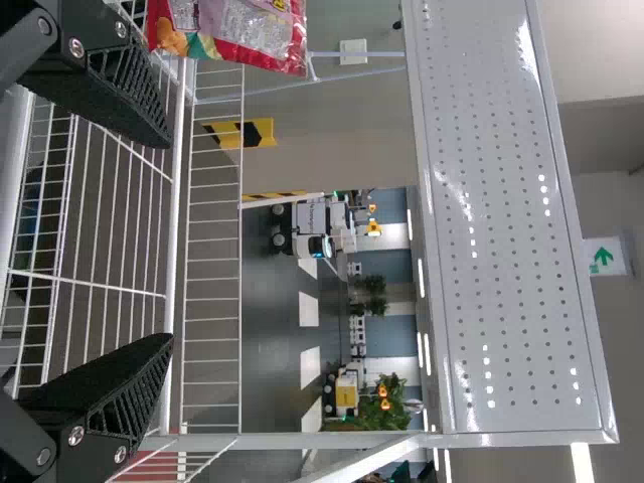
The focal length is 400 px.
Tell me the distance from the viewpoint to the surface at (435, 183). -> Close to 0.52 meters.
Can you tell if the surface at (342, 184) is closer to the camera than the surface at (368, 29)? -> No.
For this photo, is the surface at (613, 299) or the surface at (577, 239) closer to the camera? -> That's the surface at (577, 239).
